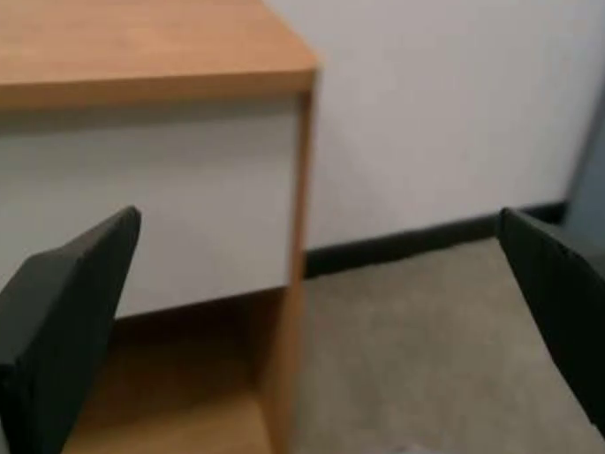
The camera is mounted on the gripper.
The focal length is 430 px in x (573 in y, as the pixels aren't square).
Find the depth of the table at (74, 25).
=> about 31.8 cm
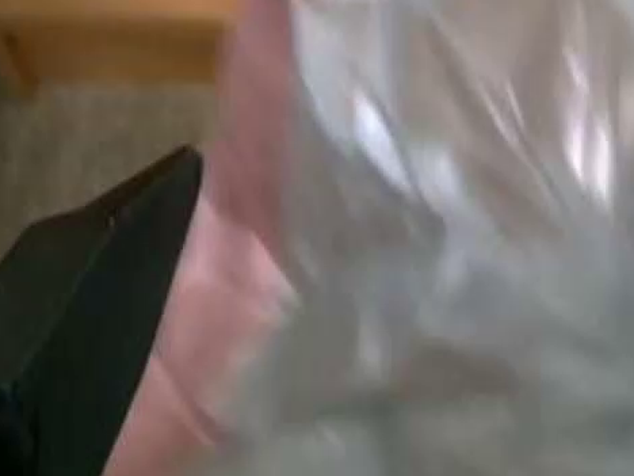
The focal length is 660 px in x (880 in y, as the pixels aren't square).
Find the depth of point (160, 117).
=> about 46.8 cm
